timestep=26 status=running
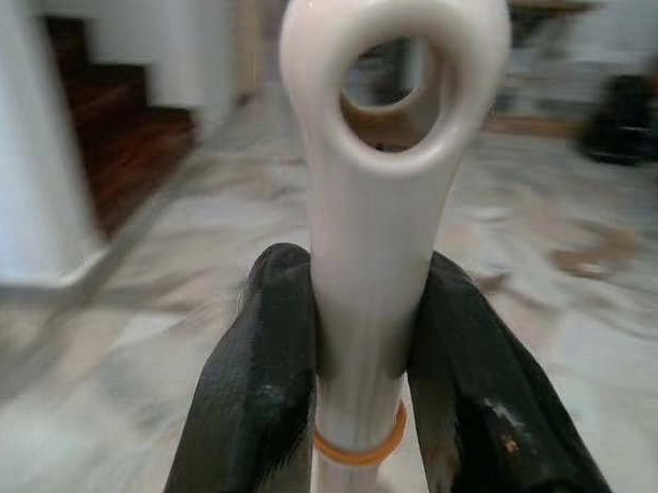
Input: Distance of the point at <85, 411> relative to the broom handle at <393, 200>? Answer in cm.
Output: approx. 102.4 cm
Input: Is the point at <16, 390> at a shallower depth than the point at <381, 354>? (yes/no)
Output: no
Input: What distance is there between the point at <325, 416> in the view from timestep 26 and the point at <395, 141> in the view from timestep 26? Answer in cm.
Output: approx. 6.2 cm
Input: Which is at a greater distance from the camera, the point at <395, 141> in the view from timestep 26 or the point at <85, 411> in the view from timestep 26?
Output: the point at <85, 411> in the view from timestep 26
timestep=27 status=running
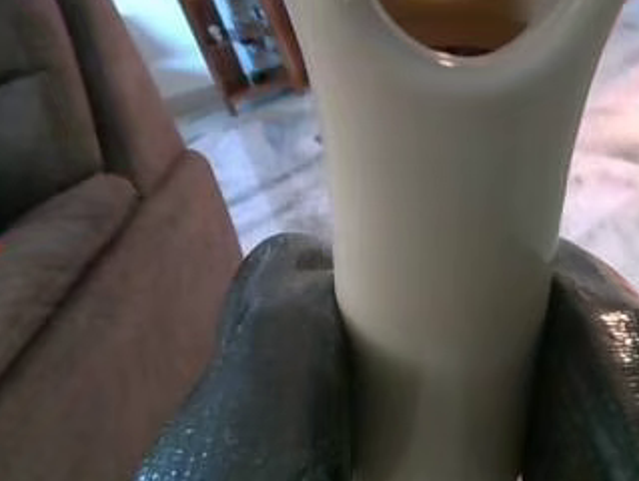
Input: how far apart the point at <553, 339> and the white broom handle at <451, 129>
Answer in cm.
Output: approx. 2.6 cm
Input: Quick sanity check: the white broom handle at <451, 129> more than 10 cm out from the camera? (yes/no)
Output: no
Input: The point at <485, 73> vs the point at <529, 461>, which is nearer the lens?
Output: the point at <485, 73>
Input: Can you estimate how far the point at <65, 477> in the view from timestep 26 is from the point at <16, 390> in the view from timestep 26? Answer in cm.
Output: approx. 23.5 cm
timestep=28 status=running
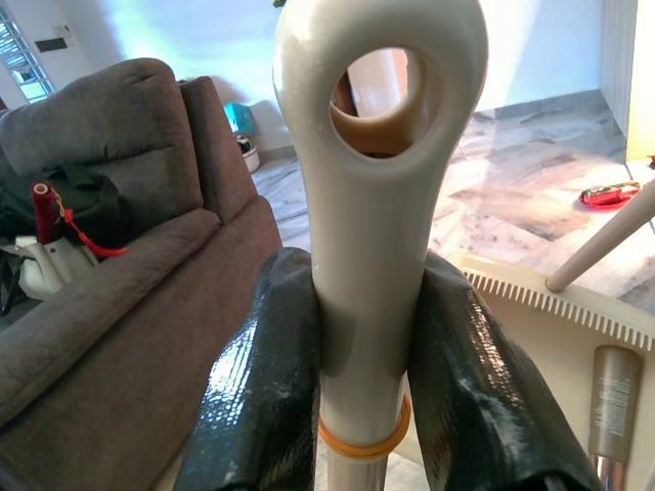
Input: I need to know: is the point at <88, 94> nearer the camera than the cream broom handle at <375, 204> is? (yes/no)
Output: no
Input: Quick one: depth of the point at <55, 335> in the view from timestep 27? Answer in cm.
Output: approx. 100.2 cm
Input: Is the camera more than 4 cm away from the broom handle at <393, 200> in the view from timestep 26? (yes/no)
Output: yes
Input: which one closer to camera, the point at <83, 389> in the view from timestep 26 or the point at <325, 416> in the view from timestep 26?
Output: the point at <325, 416> in the view from timestep 26
